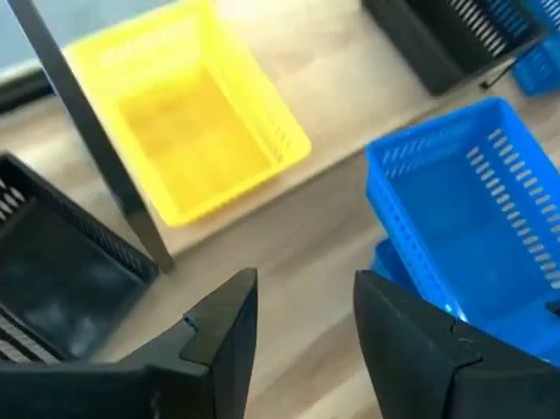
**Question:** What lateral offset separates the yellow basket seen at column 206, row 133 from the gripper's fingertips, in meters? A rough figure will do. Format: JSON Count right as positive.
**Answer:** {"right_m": -0.07}

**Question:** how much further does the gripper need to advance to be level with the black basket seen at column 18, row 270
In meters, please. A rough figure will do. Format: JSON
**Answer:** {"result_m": 0.19}

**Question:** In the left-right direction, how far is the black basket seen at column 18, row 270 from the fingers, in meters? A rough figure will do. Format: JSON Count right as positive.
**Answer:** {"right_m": -0.23}

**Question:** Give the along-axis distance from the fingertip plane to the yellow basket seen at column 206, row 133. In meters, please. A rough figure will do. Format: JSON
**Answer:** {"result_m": 0.24}

